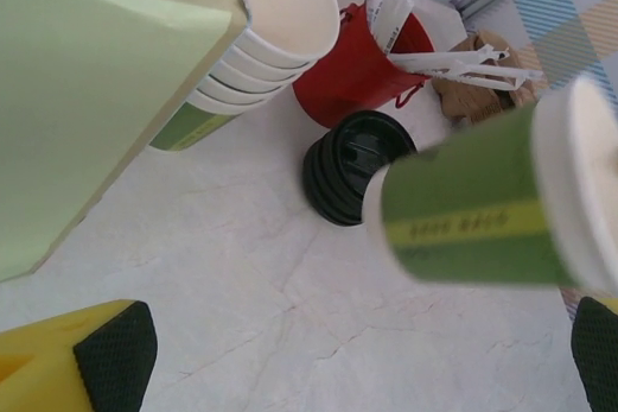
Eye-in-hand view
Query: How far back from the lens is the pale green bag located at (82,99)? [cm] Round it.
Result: about 10 cm
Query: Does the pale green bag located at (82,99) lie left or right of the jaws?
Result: left
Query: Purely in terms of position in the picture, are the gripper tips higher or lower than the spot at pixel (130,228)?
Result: lower
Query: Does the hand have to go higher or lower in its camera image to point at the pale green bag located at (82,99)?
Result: up
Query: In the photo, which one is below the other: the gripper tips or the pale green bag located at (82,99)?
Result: the gripper tips
